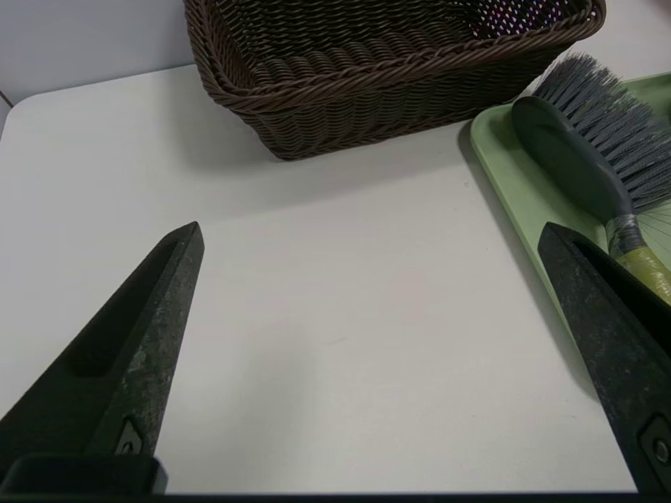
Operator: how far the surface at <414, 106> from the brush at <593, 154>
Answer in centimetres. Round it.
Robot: Straight line: 14 centimetres.
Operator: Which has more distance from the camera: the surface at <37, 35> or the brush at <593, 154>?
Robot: The surface at <37, 35>, I'd say.
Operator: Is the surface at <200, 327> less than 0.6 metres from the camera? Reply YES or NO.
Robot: YES
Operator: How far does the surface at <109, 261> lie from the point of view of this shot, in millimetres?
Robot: Estimated at 354 millimetres.
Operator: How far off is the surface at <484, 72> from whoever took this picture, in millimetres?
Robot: That's 338 millimetres.
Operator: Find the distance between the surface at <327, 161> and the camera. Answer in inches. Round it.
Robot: Around 15 inches.
